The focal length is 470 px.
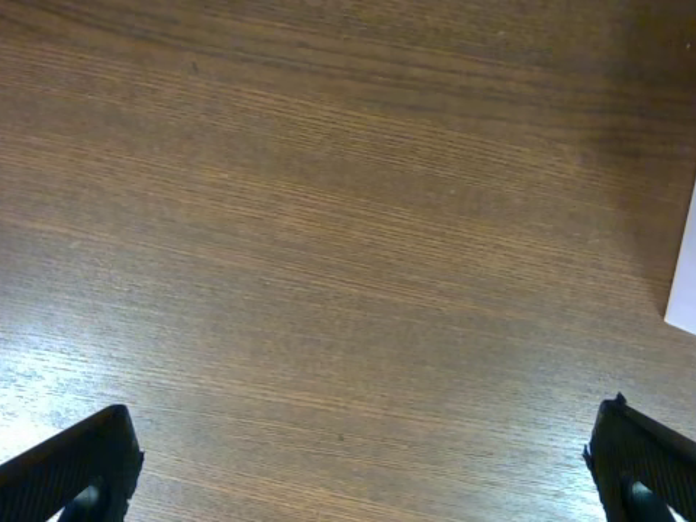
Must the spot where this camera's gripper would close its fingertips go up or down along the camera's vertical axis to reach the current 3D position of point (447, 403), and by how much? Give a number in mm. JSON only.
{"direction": "down", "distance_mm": 48}

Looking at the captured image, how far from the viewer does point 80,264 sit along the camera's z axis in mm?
266

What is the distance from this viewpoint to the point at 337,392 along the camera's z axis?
27.0 centimetres

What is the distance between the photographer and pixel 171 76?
250 mm

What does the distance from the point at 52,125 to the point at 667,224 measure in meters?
0.337

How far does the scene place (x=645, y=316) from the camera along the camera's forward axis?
0.840 feet

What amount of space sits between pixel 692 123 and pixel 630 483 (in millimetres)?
238

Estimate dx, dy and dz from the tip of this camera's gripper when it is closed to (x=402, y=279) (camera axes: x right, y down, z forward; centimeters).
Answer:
(2.7, -2.4, 16.4)

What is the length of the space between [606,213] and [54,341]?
31.7cm

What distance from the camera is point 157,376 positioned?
0.273 m

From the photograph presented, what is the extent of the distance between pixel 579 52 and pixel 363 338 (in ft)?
0.626

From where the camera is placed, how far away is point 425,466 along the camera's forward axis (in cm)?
27.3

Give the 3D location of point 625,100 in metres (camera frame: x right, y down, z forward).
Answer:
(0.147, -0.085, 0.242)

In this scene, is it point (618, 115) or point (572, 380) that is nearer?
point (618, 115)

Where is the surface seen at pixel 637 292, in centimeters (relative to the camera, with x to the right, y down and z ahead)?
(16.2, 1.7, 25.4)

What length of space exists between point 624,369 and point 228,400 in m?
0.227

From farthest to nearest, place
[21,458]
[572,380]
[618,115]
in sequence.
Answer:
[572,380] → [618,115] → [21,458]

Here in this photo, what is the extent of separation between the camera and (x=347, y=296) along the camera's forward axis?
0.262 m

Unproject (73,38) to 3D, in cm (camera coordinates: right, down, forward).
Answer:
(-14.3, -11.6, 25.0)

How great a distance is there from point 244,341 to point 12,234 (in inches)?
5.52

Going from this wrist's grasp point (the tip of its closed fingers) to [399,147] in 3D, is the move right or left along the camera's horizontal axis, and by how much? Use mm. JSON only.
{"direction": "right", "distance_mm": 24}

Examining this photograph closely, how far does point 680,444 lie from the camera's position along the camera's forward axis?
71mm

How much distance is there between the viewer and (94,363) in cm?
27.3

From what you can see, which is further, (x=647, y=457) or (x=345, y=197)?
(x=345, y=197)

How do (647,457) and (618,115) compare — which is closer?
(647,457)

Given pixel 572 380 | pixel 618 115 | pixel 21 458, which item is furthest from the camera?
pixel 572 380

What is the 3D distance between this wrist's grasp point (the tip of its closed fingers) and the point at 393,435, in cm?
19.0
